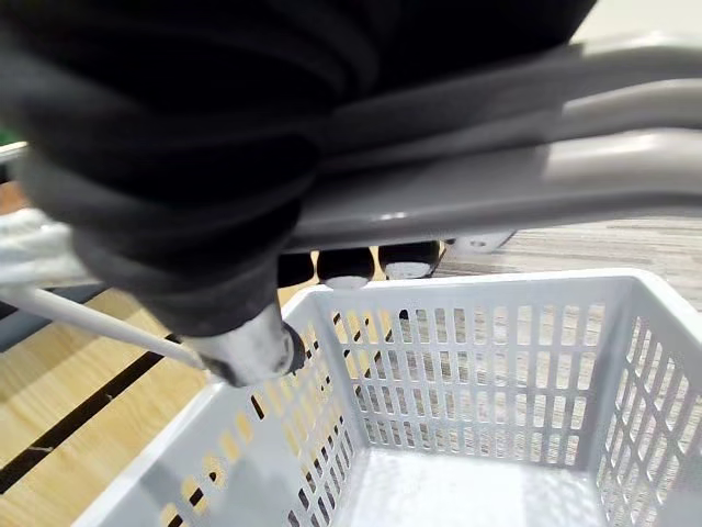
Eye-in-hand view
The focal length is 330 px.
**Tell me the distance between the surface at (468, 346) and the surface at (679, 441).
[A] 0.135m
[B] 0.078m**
[A] 0.135m

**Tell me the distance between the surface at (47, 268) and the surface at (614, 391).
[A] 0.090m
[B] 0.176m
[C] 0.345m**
[C] 0.345m

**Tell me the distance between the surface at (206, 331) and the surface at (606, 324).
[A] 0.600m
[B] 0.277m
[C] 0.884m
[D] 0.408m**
[B] 0.277m

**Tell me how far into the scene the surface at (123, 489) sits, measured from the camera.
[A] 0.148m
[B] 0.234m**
[A] 0.148m

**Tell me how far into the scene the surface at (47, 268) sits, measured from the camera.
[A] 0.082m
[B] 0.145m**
[A] 0.082m

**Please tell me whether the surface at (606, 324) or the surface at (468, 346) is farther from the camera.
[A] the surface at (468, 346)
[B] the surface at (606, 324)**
[A] the surface at (468, 346)

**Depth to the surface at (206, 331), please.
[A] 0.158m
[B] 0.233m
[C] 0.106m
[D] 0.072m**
[D] 0.072m

